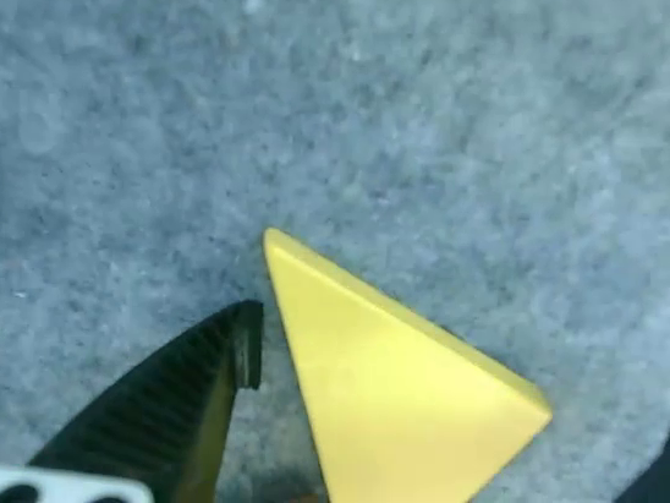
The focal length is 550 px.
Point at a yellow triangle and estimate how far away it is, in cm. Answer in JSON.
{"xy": [418, 417], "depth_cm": 11.2}
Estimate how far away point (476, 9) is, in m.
0.094
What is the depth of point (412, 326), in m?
0.107
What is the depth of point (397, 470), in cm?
11.7
